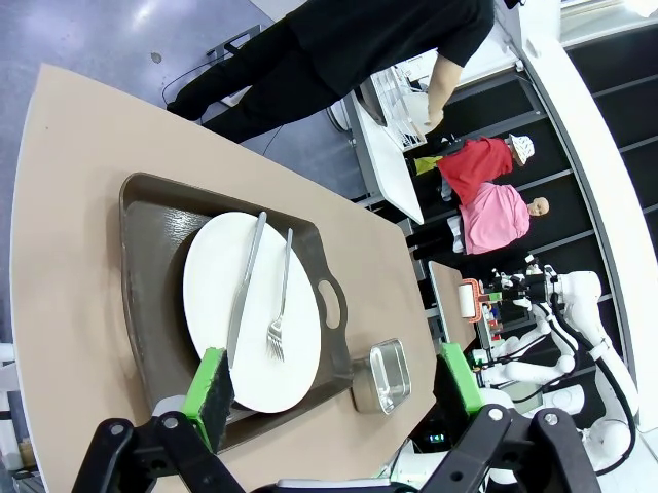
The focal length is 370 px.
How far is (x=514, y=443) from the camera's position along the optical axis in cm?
8.8

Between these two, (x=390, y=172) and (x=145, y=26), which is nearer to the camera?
(x=390, y=172)

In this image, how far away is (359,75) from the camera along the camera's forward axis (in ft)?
3.68

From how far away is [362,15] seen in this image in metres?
0.97

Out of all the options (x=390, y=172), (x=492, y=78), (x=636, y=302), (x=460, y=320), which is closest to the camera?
(x=390, y=172)

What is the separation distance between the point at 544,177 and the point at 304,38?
3.39 metres

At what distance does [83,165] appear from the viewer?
308 mm

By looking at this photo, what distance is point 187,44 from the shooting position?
1881 millimetres

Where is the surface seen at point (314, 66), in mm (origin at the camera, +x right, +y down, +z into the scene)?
(-45, -593, 1091)

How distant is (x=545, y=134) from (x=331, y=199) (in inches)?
147.32

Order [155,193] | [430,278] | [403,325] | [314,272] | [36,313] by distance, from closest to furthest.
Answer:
[36,313] < [155,193] < [314,272] < [403,325] < [430,278]

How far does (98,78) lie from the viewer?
1.28 m

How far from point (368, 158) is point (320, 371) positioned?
91.1cm

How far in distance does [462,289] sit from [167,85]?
166.9cm

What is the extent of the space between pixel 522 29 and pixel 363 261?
3.85 meters

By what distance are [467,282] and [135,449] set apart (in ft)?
3.74

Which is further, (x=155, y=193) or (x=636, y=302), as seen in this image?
(x=636, y=302)

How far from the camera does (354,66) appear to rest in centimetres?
108.6

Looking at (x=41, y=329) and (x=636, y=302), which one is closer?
(x=41, y=329)

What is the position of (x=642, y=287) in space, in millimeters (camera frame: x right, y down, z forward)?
(3131, 349, 2768)

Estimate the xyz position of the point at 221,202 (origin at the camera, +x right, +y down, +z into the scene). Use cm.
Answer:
(-13.1, -6.1, 44.5)

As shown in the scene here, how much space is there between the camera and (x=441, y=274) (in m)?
2.35

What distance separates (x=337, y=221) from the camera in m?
0.81
